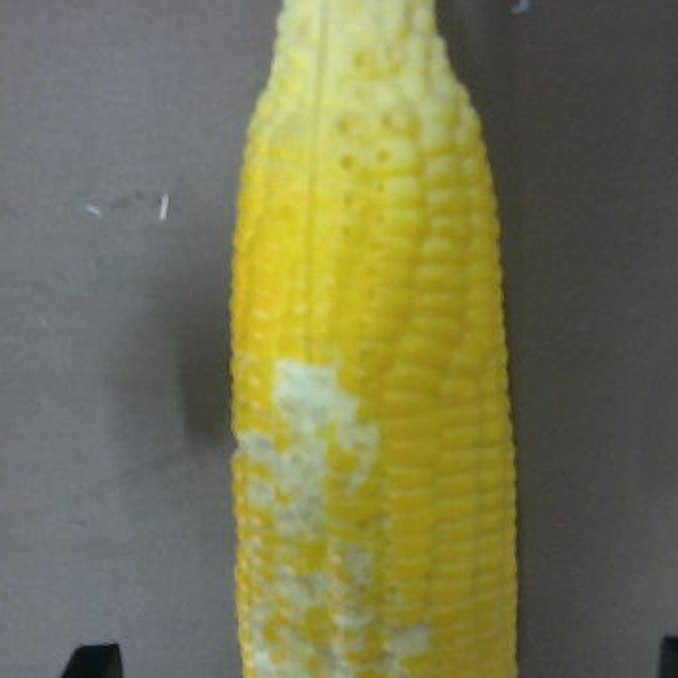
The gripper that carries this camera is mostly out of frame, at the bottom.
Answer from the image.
Question: For the corn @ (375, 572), what's the left/right correction for the gripper, in inches? Number only. Positive means right.
Answer: -0.1

Question: Compute the depth of the corn in camera coordinates. Answer in inches. Number only.
Answer: 5.5

Question: Does the robot need to move its hand up or down, as its camera sees things, to point at the corn?
Answer: up

